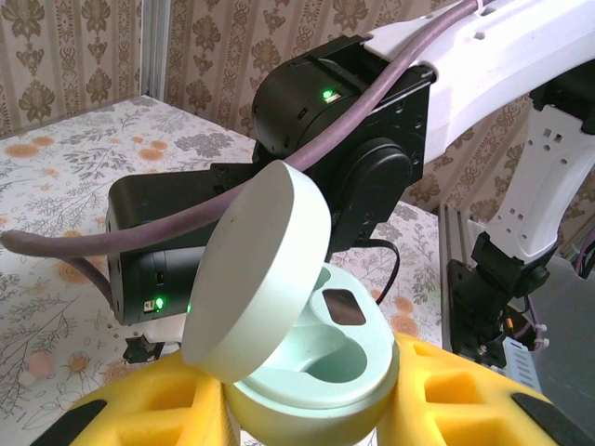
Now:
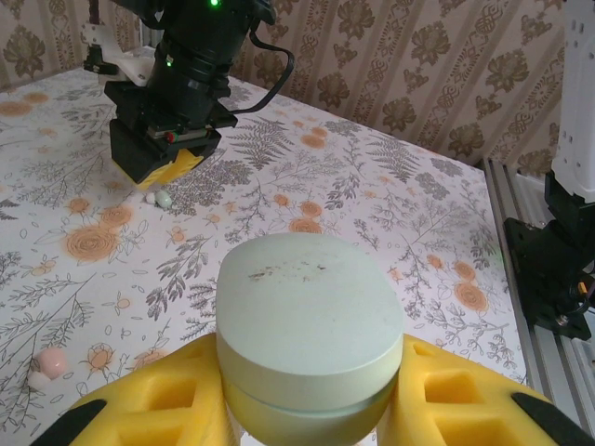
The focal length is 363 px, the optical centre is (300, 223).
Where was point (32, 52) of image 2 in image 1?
[42, 101]
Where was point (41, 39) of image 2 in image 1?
[52, 90]
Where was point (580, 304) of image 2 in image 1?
[499, 336]
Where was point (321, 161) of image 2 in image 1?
hidden
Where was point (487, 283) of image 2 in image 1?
[422, 316]
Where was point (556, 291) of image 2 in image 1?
[482, 325]
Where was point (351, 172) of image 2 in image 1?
hidden
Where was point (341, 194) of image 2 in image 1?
hidden
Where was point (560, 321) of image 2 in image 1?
[480, 351]
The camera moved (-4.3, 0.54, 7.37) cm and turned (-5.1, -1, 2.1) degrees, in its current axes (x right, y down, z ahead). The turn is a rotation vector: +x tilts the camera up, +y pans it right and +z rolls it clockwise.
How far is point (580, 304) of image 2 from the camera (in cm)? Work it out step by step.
Match in image 1: (499, 336)
Lens distortion: small
Corrected for the turn = (499, 336) rotated by (5.1, 1, -2.1) degrees = (506, 295)
Parallax in x = 506 - 580 = -74 px
Pixels from centre = 506 - 300 = 206 px
Depth = (focal length * move right - pixels from centre * move ahead) / parallax = (363 * (-4.3) - 206 * 7.37) / (-74) = (-1560.9 - 1518.22) / (-74) = -3079.12 / (-74) = 41.6 cm
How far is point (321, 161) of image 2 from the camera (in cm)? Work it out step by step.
Match in image 1: hidden, so can't triangulate
Depth by eye ≈ 55.1 cm
